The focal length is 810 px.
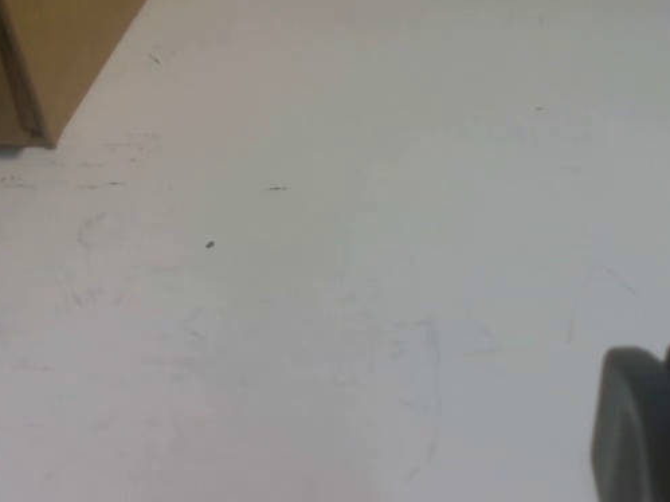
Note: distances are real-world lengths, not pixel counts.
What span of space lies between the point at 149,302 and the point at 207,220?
0.06 m

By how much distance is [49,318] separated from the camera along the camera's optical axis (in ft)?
1.07

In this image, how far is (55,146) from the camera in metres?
0.42

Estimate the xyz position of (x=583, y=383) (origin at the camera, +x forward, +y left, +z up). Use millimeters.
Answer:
(282, -87, -46)

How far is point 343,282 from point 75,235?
126 millimetres

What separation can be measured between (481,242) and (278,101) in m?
0.16

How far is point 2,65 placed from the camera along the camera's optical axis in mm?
387

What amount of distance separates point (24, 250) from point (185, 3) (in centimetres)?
26.8

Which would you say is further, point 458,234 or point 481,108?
point 481,108

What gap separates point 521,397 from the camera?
279 mm

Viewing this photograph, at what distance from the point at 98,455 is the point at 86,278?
0.10 m

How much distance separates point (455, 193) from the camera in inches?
14.69

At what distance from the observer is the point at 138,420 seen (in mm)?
282

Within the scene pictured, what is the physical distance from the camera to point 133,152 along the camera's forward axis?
0.42 metres

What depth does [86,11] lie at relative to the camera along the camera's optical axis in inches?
18.10

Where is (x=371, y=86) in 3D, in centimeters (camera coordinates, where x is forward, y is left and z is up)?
(45.7, -2.0, 9.3)

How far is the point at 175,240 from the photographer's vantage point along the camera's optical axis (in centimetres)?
35.9

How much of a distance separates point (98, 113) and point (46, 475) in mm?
242

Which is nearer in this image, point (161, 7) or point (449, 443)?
point (449, 443)

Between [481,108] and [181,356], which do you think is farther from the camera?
[481,108]

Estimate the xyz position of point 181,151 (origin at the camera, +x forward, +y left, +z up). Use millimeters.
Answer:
(417, 78, 51)

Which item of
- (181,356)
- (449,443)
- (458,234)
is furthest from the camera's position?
(458,234)

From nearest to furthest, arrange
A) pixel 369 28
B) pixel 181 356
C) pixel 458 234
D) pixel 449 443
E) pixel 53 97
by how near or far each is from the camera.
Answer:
1. pixel 449 443
2. pixel 181 356
3. pixel 458 234
4. pixel 53 97
5. pixel 369 28
